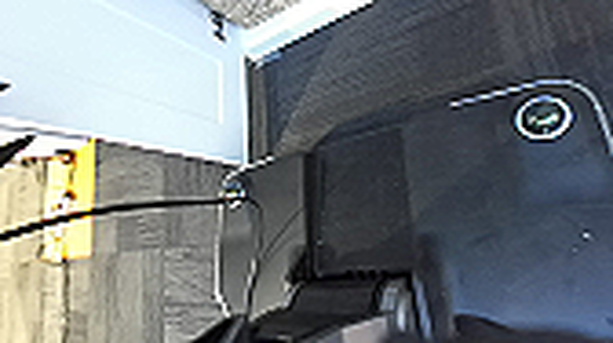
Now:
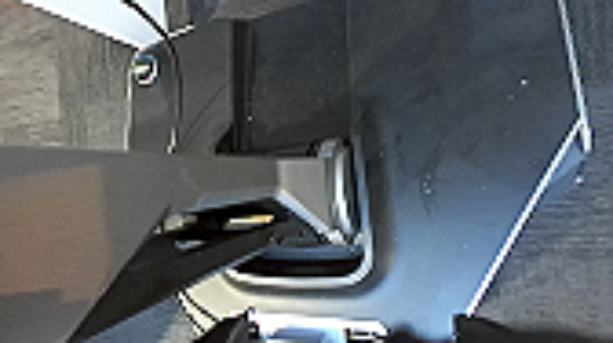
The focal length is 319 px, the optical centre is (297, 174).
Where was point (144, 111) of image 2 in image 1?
[232, 228]
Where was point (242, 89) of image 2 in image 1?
[314, 214]
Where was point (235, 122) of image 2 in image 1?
[307, 247]
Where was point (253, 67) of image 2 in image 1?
[323, 193]
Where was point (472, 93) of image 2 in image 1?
[533, 241]
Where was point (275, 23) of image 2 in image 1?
[341, 154]
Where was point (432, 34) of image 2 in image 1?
[486, 181]
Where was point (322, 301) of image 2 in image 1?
out of view
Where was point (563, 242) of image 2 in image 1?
out of view
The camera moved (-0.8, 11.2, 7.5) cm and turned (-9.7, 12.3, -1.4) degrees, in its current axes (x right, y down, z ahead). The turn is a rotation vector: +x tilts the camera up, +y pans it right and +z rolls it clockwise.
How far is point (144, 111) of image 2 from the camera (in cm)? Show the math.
Same point in image 1: (232, 228)
Lens distortion: small
With the camera's turn undone = (232, 228) rotated by (9.7, -12.3, 1.4) degrees = (157, 173)
Disparity in y = 173 − 111 = 62 px
Pixels from centre = 173 − 174 = -1 px
Depth = (focal length × move down − pixels from centre × move ahead) ÷ disparity = (319 × 11.2 − (-1) × 7.5) ÷ 62 = (3572.8 − (-7.5)) ÷ 62 = 3580.3 ÷ 62 = 57.7 cm
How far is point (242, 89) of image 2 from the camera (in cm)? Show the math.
Same point in image 1: (314, 214)
Lens distortion: small
With the camera's turn undone = (314, 214) rotated by (9.7, -12.3, 1.4) degrees = (245, 159)
Disparity in y = 159 − 89 = 70 px
Pixels from centre = 159 − 174 = -15 px
Depth = (focal length × move down − pixels from centre × move ahead) ÷ disparity = (319 × 11.2 − (-15) × 7.5) ÷ 70 = (3572.8 − (-112.5)) ÷ 70 = 3685.3 ÷ 70 = 52.6 cm
